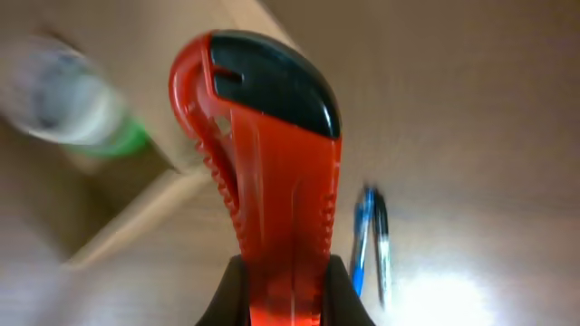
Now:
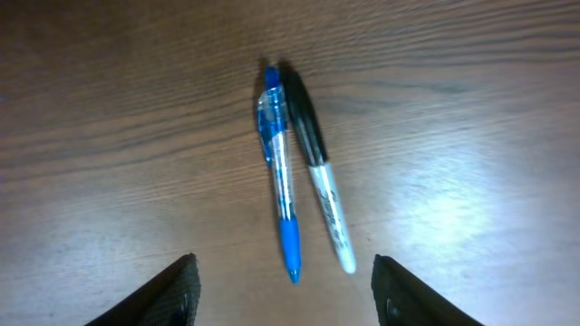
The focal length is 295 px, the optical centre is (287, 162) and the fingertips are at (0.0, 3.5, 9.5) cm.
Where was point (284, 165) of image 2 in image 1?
[365, 238]
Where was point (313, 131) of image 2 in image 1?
[385, 223]
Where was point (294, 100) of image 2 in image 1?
[378, 206]
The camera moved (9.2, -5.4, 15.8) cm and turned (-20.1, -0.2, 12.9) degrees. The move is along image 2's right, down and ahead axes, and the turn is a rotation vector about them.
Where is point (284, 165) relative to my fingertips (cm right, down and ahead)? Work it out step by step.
Match in image 1: (365, 238)
Lens distortion: small
Without the rotation = (365, 238) rotated by (20.1, 0.2, -12.9) degrees = (368, 115)
Disparity in x = 368 − 284 = 84 px
Pixels from centre = 368 − 287 = 81 px
Depth = (focal length × move right − pixels from centre × move ahead) / disparity = (295 × 9.2 − 81 × 15.8) / 84 = (2714 − 1279.8) / 84 = 1434.2 / 84 = 17.1 cm
Right of the camera = (x − centre x) × depth / focal length = (284 − 287) × 17.1 / 295 = -0.2 cm
Down from the camera = (y − centre y) × depth / focal length = (165 − 162) × 17.1 / 295 = 0.2 cm
Offset = (right, down, depth) − fingertips = (-0.2, 0.2, 17.1) − (0.0, 3.5, 9.5) = (-0.2, -3.3, 7.6) cm
Between the fingers? no
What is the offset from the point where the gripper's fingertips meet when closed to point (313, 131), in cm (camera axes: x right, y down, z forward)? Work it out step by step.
Match in image 1: (385, 223)
Lens distortion: small
Without the rotation = (385, 223) rotated by (20.1, 0.2, -12.9) degrees = (386, 95)
Disparity in x = 386 − 313 = 73 px
Pixels from centre = 386 − 287 = 99 px
Depth = (focal length × move right − pixels from centre × move ahead) / disparity = (295 × 9.2 − 99 × 15.8) / 73 = (2714 − 1564.2) / 73 = 1149.8 / 73 = 15.8 cm
Right of the camera = (x − centre x) × depth / focal length = (313 − 287) × 15.8 / 295 = 1.4 cm
Down from the camera = (y − centre y) × depth / focal length = (131 − 162) × 15.8 / 295 = -1.7 cm
Offset = (right, down, depth) − fingertips = (1.4, -1.7, 15.8) − (0.0, 3.5, 9.5) = (1.4, -5.2, 6.3) cm
Between the fingers? no
